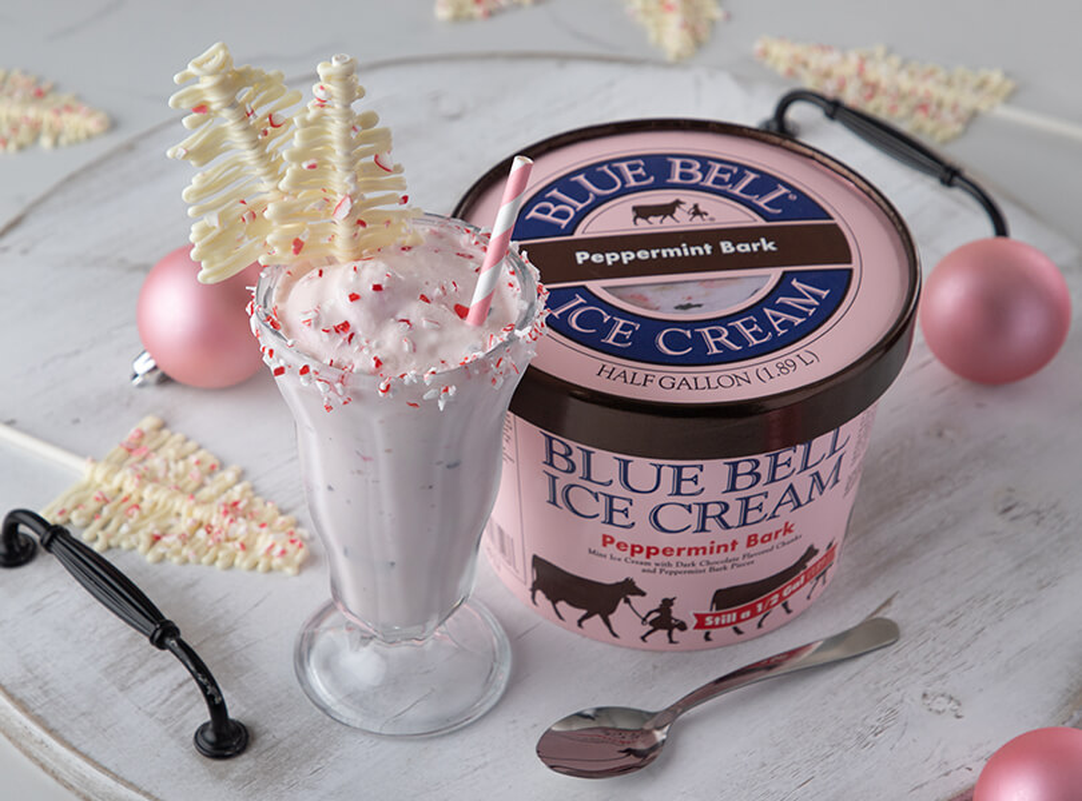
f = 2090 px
Operator: What width must the gripper clear to close on the pink and white striped straw, in inches? Just the number.
Robot: 0.3
Operator: Please estimate the real-world length of the soda fountain glass at (401, 523), taking its longest visible dimension. (in inches) Just the number.
Robot: 7.2
Operator: Checking: how far is the pink and white striped straw from my camera right now, in inches? Just the number.
Robot: 27.2
